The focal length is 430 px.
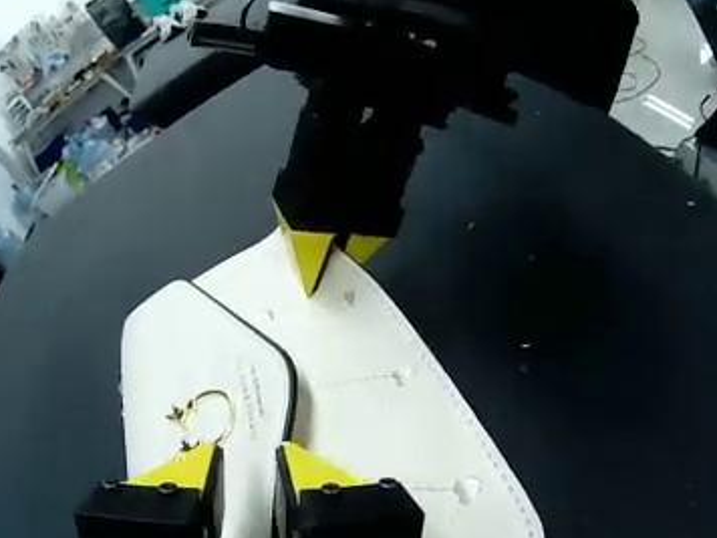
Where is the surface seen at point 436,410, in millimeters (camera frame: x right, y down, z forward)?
(25, 42, 125)

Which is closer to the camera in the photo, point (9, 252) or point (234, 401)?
point (234, 401)

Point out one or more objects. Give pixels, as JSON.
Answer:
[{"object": "small gold ring clasp", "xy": [204, 412]}]

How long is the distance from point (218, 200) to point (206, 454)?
29.8 cm

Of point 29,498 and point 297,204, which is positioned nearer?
point 297,204

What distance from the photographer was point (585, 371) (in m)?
0.158

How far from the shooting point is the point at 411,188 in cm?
27.2

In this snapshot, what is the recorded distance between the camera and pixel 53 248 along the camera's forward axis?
1.606 ft

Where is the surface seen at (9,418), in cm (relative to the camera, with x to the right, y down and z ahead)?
(-31.0, 13.6, 27.3)

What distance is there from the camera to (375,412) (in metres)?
0.139

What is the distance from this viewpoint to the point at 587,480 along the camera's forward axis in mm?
130

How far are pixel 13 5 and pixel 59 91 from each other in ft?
4.099

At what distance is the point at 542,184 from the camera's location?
0.762 feet

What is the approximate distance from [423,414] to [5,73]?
5.338 meters

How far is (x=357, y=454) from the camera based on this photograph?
0.131 metres

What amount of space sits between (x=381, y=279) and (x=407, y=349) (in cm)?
8.4

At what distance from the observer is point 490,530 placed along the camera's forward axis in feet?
0.303

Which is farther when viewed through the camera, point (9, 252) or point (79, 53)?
point (79, 53)
